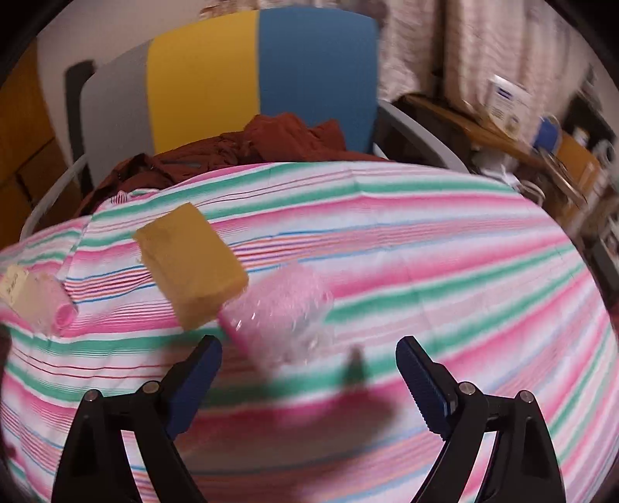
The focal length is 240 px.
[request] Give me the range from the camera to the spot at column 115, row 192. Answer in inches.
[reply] 15.8 in
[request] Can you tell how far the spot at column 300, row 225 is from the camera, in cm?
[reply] 21.7 cm
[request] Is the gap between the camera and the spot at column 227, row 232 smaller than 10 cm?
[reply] Nope
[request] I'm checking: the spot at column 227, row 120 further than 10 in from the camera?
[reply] Yep
